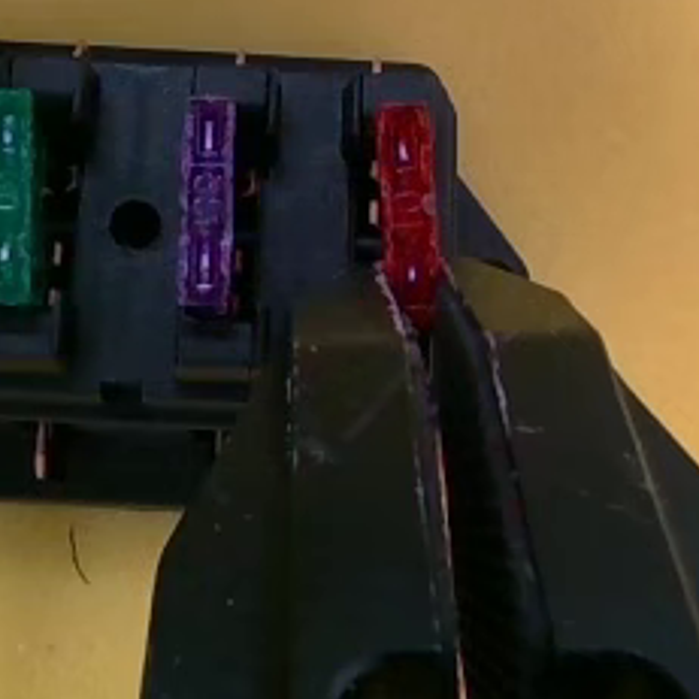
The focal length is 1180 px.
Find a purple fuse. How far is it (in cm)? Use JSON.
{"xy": [204, 292], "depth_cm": 11.6}
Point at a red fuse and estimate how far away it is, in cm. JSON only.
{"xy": [406, 140], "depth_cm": 11.4}
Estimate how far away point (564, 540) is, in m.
0.064
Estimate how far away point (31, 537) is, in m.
0.129
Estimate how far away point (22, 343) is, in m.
0.116
